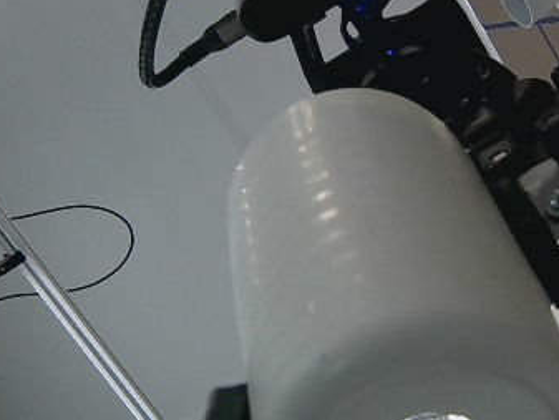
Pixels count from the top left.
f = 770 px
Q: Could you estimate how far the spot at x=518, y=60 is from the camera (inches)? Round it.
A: 52 inches
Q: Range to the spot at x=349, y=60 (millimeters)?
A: 316 millimeters
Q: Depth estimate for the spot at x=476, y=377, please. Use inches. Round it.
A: 5 inches
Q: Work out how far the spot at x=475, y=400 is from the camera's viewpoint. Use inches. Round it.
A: 5 inches
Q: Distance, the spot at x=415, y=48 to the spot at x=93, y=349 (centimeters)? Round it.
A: 121 centimeters
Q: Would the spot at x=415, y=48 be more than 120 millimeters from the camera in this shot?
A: yes
